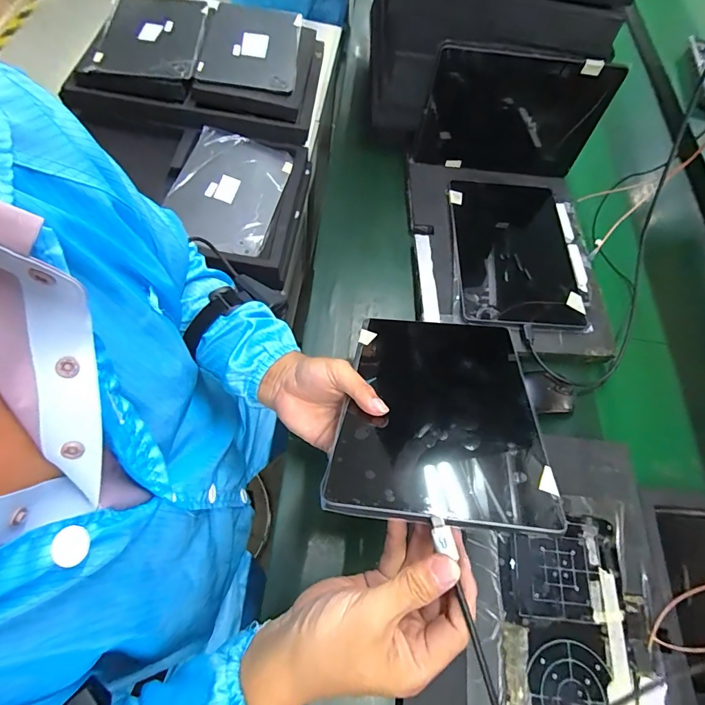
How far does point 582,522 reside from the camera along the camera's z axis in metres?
0.44

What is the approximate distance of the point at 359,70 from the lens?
80.0 centimetres

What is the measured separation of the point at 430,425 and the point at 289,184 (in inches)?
20.80

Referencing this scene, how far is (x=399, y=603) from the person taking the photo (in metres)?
0.25

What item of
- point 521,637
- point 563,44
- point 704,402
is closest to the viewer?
point 521,637

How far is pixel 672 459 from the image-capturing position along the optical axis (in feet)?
1.73

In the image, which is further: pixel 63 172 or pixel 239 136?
pixel 239 136

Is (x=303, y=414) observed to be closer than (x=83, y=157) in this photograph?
No

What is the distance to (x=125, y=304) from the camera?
277 millimetres

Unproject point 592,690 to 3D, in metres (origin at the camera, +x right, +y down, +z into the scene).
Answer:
(0.220, 0.310, 0.376)

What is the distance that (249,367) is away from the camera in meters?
0.41

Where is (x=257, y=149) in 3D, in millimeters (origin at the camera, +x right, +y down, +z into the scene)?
(-171, -365, 738)

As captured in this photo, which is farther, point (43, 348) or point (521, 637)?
point (521, 637)

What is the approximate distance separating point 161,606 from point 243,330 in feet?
0.81

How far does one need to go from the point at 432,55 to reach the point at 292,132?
0.29 m

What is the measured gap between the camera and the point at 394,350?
0.44 metres

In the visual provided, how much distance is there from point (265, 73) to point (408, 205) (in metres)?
0.37

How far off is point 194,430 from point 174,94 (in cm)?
63.3

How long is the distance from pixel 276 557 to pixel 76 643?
0.680 feet

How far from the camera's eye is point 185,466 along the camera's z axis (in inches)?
14.33

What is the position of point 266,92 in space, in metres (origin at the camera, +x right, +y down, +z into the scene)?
(-0.151, -0.457, 0.722)

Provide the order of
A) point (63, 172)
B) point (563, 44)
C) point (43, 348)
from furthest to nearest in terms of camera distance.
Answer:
point (563, 44) → point (63, 172) → point (43, 348)

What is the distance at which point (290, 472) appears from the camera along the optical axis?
47.0 centimetres
